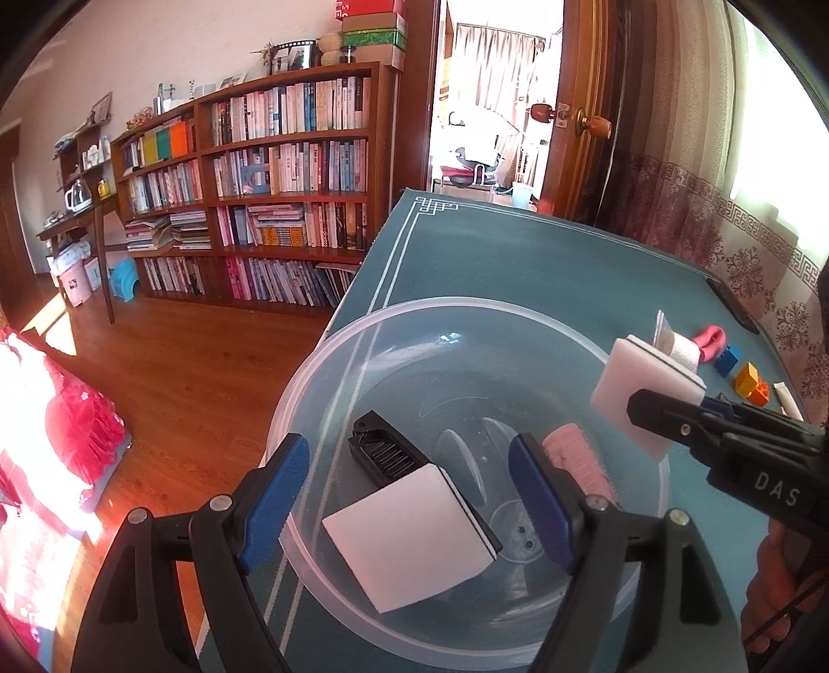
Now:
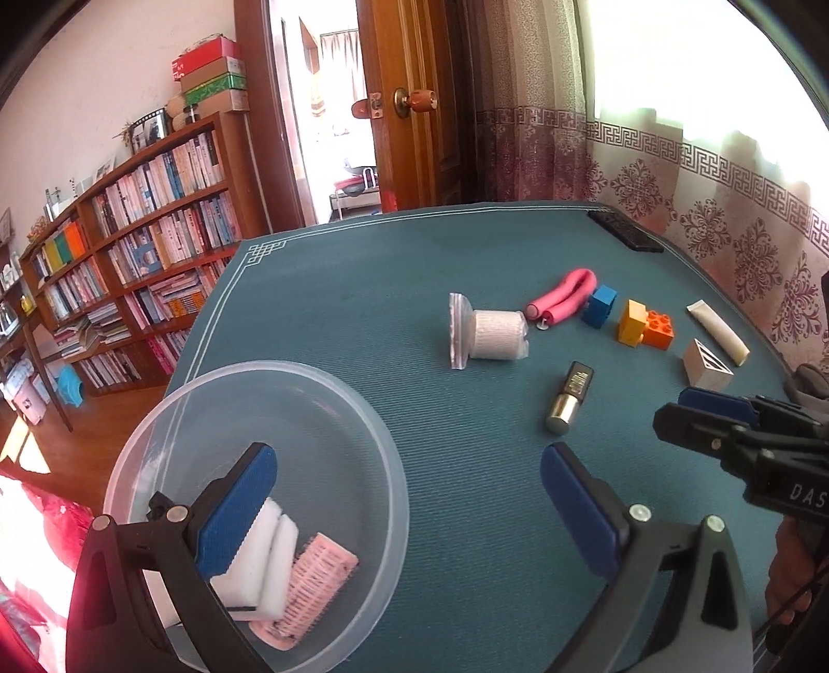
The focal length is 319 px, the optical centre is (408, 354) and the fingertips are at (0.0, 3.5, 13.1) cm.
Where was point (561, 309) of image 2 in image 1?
[707, 352]
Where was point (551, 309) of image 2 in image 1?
[703, 349]
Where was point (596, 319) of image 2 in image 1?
[724, 369]
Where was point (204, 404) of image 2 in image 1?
[413, 328]
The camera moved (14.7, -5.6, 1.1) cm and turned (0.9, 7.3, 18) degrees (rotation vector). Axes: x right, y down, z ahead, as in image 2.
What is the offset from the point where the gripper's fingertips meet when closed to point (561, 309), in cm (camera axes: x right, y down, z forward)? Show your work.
Match in image 1: (707, 352)
Lens distortion: too large to triangulate
Depth by eye ≈ 27.2 cm
Right of the camera ≈ 14.3 cm
Down from the camera ≈ -4.1 cm
From the fingertips = (right, down, depth) - fingertips = (14.3, -4.1, 27.2) - (0.0, 3.5, 13.1) = (14.3, -7.6, 14.1) cm
Would the fingertips close on that exact spot? no
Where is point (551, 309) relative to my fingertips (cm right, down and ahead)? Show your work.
Match in image 1: (703, 349)
Lens distortion: too large to triangulate
Depth by eye ≈ 27.0 cm
Right of the camera ≈ 13.1 cm
Down from the camera ≈ -4.1 cm
From the fingertips = (right, down, depth) - fingertips = (13.1, -4.1, 27.0) - (0.0, 3.5, 13.1) = (13.1, -7.6, 13.9) cm
Would the fingertips close on that exact spot? no
